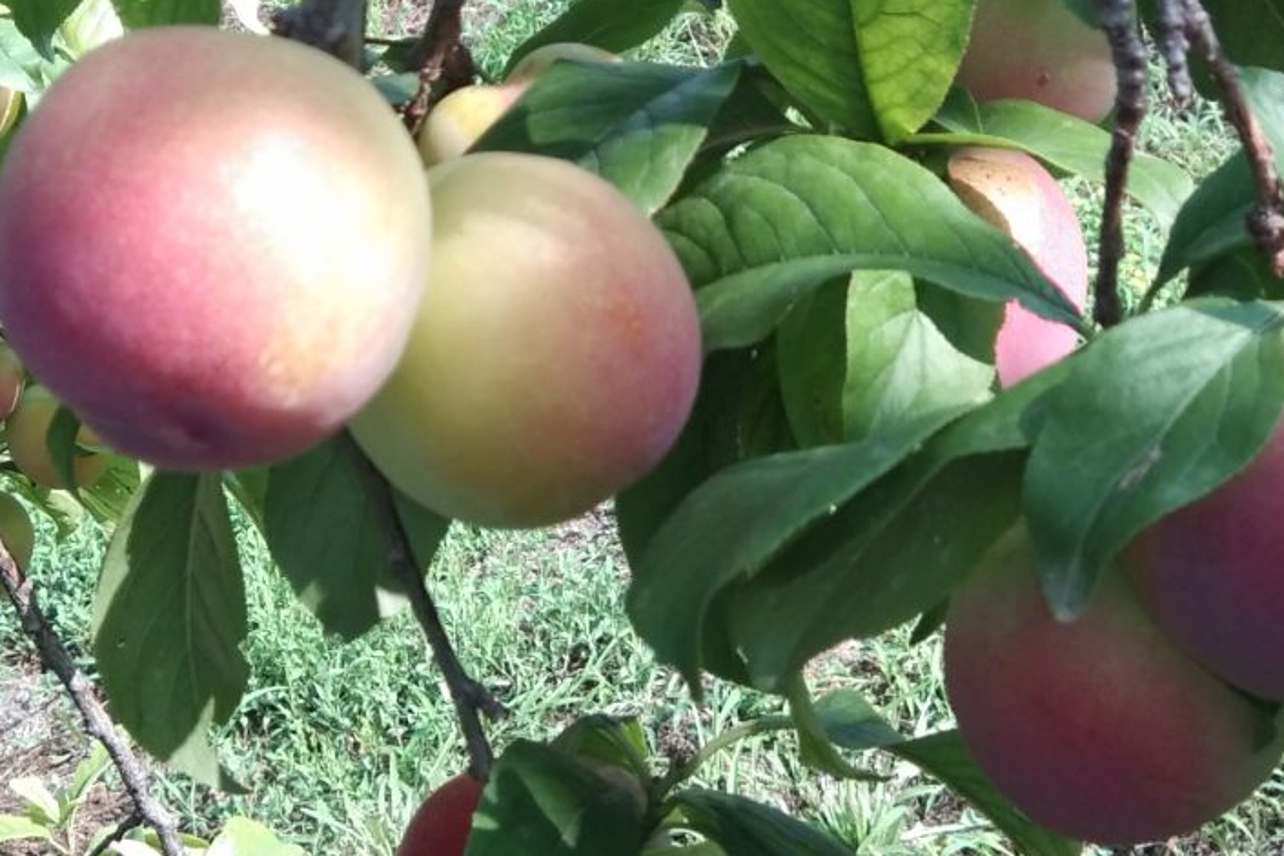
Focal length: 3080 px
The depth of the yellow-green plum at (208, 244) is 0.327 metres.
